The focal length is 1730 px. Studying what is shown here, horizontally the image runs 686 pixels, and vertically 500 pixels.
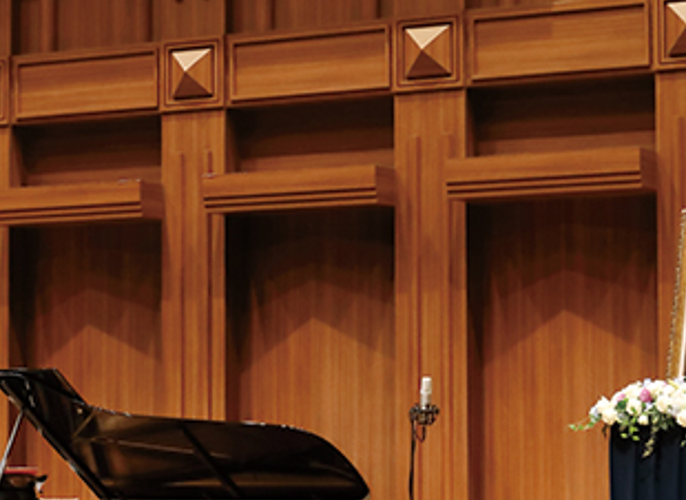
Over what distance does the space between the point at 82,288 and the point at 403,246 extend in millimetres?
1964

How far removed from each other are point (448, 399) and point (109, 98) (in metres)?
2.51

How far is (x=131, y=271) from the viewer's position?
9540 mm

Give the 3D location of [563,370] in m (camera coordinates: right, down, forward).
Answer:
(1.09, 0.60, 8.69)

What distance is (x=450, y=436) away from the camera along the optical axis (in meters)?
8.63

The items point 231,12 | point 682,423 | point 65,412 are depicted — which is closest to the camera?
point 682,423

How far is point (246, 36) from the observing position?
361 inches

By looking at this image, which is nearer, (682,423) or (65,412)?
(682,423)

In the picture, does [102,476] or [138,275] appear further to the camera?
[138,275]

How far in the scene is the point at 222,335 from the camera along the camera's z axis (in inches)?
357

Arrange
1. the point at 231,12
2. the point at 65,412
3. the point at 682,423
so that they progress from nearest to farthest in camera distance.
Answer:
the point at 682,423 → the point at 65,412 → the point at 231,12

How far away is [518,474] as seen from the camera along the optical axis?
28.7 ft

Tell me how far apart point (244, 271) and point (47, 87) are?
4.99 ft

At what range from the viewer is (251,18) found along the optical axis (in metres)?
9.39

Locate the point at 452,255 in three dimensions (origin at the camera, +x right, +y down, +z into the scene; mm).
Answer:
(545, 28, 8714)

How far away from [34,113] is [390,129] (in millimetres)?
2022

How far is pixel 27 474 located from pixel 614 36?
3530mm

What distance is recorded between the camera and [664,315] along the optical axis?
27.5ft

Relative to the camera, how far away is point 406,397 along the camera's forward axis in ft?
28.6

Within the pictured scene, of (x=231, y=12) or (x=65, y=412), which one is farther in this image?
(x=231, y=12)

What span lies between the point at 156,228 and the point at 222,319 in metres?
0.76

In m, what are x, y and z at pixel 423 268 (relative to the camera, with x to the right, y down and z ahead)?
(0.40, 0.10, 8.76)

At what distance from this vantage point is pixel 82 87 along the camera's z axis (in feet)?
31.1
